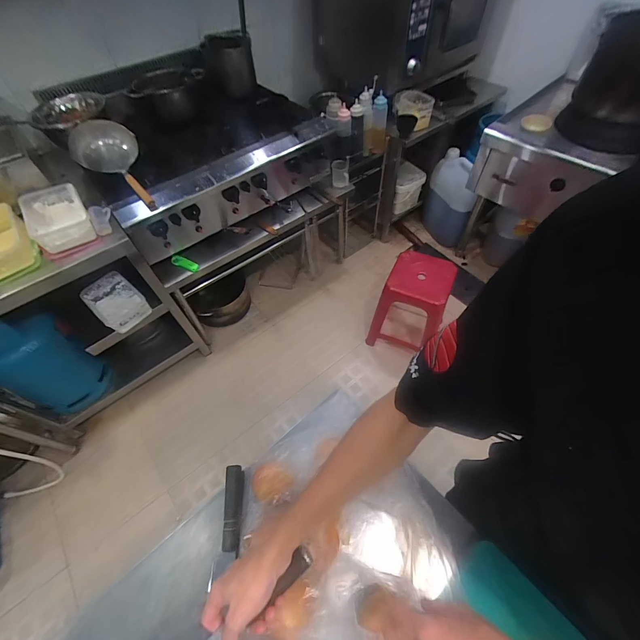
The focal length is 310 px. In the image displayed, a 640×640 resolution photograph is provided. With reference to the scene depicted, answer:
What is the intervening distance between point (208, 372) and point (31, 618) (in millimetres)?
1017

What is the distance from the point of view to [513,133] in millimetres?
1284

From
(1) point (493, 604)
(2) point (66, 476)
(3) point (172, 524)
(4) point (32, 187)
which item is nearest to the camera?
(1) point (493, 604)

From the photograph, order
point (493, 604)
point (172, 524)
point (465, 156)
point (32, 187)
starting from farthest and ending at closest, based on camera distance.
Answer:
point (465, 156) > point (172, 524) > point (32, 187) > point (493, 604)

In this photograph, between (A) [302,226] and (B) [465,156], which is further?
(B) [465,156]

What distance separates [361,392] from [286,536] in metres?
1.126

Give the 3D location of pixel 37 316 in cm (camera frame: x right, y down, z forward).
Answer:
(-100.5, -1.2, 111.2)

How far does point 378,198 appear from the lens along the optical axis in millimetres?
1740

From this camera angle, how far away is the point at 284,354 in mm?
1667

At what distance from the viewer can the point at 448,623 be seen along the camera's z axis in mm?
324

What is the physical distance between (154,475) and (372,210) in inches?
67.55

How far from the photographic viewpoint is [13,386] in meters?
1.137

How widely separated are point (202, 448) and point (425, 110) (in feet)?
6.322

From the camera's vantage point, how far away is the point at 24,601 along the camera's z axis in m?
1.117

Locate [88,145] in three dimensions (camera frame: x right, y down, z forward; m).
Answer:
(-0.747, -0.564, 1.012)

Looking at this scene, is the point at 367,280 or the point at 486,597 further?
the point at 367,280

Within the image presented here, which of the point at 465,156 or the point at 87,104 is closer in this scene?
the point at 87,104

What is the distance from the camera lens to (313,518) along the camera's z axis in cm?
38.2

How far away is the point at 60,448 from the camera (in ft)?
4.330

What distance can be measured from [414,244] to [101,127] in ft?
5.299

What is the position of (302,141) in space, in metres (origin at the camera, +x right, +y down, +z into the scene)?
(-0.070, -0.704, 1.237)

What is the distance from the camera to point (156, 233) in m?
1.098

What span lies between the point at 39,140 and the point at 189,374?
45.31 inches
